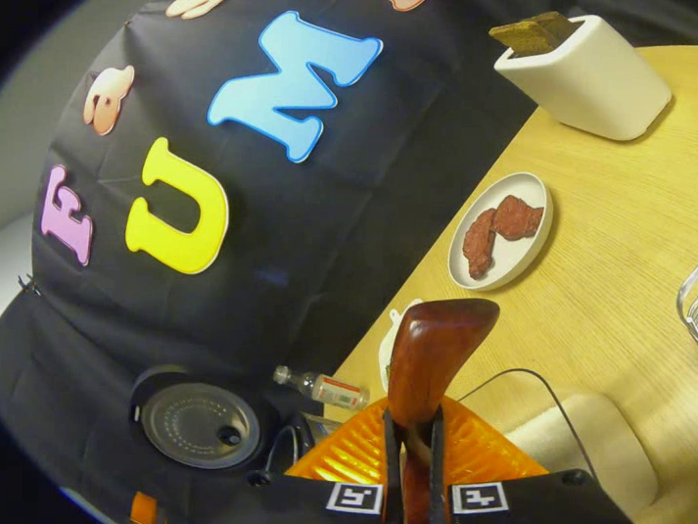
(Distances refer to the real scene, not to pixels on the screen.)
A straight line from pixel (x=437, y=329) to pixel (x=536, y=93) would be 454 mm long.
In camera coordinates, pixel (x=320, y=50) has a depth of 573 mm.
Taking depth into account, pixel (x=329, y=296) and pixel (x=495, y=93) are 722 mm apart.
